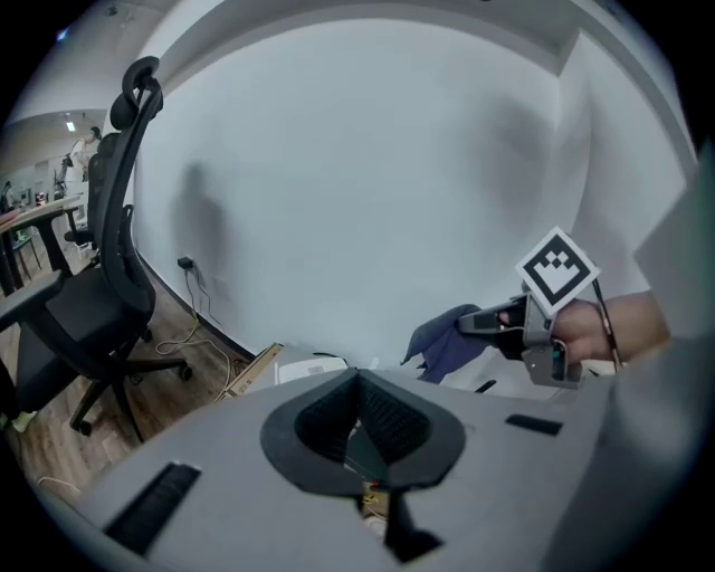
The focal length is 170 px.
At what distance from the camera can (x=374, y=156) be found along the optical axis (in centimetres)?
29.9

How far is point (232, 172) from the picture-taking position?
392mm

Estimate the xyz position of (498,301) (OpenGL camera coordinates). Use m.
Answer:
(0.343, -0.037, -0.340)

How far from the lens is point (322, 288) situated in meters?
0.46

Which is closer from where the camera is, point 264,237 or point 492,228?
point 492,228

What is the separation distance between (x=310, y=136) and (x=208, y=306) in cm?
85.6

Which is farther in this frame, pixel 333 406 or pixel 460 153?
pixel 460 153

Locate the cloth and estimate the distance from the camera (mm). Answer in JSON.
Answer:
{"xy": [447, 342], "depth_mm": 221}

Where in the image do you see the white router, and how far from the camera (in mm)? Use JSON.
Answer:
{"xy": [308, 365], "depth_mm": 396}

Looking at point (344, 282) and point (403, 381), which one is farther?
point (344, 282)

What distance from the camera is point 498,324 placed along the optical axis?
0.16 meters

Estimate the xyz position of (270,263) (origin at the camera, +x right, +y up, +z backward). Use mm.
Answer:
(-262, 69, -472)

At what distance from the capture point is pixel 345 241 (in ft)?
1.29

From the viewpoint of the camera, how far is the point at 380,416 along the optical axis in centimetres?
7.9

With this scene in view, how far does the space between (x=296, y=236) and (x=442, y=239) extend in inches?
14.03

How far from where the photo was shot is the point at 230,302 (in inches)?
23.45

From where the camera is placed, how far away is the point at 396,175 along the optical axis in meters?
0.31

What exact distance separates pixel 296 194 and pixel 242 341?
68.2 cm

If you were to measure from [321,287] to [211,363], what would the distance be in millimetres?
737
